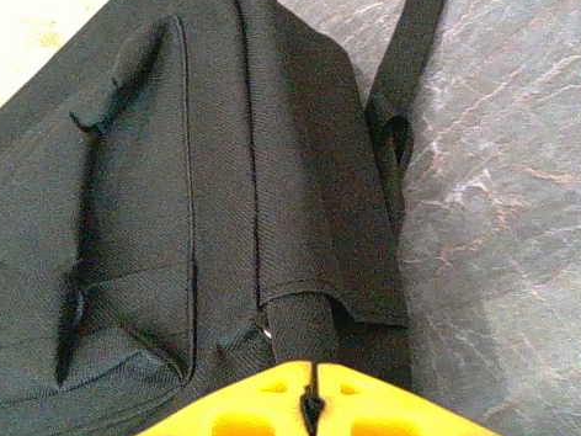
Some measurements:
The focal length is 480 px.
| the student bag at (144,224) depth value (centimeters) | 19 |
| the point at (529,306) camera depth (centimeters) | 19 |
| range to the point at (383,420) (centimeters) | 7 |
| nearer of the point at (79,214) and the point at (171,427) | point at (171,427) |
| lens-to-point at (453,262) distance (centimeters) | 22 |
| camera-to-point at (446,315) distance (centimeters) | 21 |
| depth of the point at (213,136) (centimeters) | 18 |
